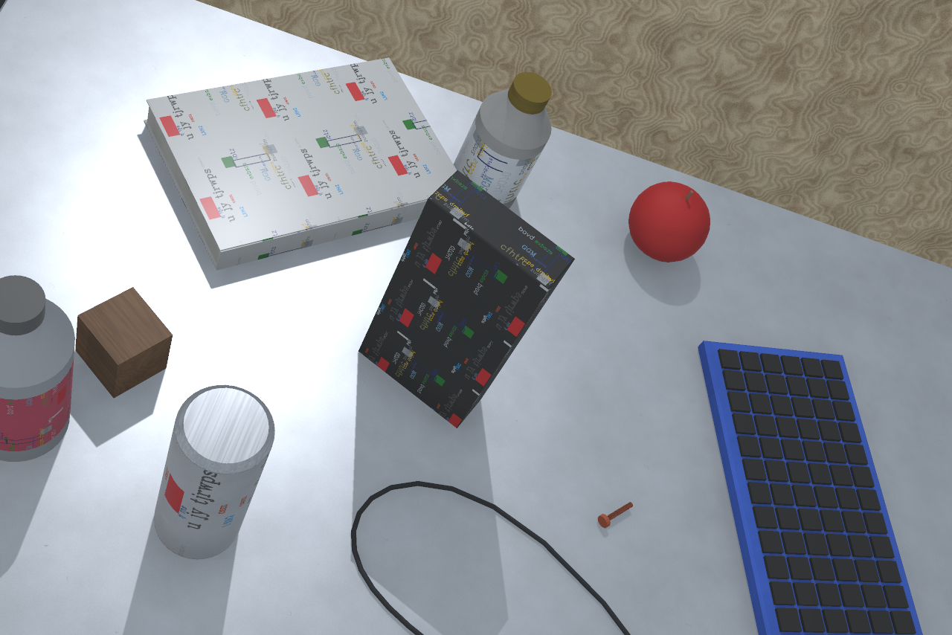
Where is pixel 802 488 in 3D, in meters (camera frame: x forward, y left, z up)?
(0.865, -0.245, -0.128)

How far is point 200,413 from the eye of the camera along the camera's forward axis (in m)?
0.616

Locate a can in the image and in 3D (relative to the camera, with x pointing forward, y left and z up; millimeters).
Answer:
(212, 470), at (605, 138, -80)

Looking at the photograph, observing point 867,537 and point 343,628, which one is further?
point 867,537

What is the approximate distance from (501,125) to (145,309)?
295 millimetres

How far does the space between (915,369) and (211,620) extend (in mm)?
630

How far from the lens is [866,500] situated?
2.881ft

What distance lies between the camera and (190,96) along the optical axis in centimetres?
87.2

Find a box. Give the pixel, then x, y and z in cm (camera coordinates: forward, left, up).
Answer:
(462,297), at (72.3, 0.9, 1.2)

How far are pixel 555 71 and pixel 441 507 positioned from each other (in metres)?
0.703

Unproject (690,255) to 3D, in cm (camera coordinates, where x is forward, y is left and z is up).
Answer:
(94.3, -17.5, 5.1)

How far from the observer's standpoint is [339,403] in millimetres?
800

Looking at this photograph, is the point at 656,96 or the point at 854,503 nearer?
the point at 854,503

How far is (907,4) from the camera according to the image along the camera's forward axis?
119.5cm

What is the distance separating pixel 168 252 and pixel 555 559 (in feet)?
1.138

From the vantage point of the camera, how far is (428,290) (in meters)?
0.738

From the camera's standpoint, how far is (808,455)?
88.4cm

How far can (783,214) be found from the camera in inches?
41.16

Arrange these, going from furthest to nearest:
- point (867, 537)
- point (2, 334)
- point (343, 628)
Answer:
point (867, 537), point (343, 628), point (2, 334)
